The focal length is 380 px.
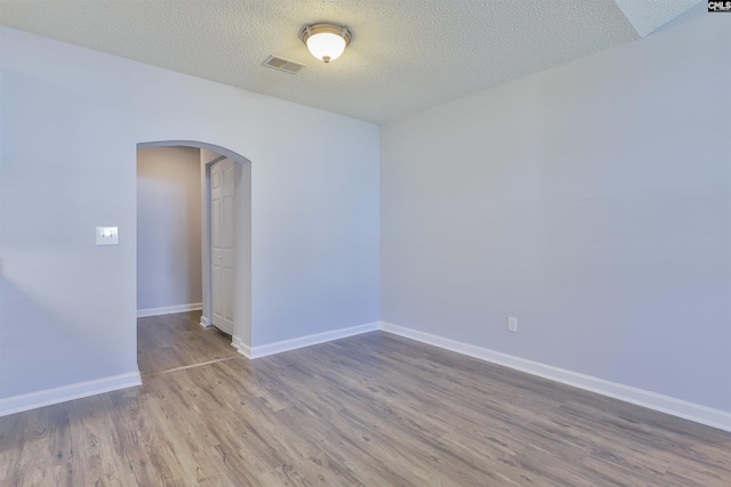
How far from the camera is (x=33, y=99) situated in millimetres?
2582

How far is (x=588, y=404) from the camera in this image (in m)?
2.65

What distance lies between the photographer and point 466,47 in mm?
2732

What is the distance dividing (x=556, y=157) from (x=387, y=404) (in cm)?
233

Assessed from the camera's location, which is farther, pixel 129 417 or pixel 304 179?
pixel 304 179

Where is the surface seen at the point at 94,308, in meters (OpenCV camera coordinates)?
(-2.01, 0.48, 2.81)

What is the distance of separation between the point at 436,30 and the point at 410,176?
6.33ft

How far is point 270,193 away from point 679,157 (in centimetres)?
324

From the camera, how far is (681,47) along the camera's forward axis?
8.10 ft

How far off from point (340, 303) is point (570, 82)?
3.03m

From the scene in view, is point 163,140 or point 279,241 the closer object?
point 163,140

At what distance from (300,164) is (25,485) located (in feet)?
10.1

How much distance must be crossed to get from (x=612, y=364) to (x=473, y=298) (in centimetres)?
123

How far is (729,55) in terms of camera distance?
7.54 ft

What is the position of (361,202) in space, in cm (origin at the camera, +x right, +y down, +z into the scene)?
(-5, -49, 452)

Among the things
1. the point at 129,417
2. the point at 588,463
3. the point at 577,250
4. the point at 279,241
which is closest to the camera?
the point at 588,463

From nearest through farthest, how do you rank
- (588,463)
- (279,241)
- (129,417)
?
(588,463) → (129,417) → (279,241)

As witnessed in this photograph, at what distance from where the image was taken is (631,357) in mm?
2691

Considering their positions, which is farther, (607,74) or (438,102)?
(438,102)

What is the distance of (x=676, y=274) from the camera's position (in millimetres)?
2496

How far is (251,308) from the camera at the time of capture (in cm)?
365

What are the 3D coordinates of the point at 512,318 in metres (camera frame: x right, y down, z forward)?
(1.30, 0.67, 3.38)

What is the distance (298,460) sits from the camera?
202cm
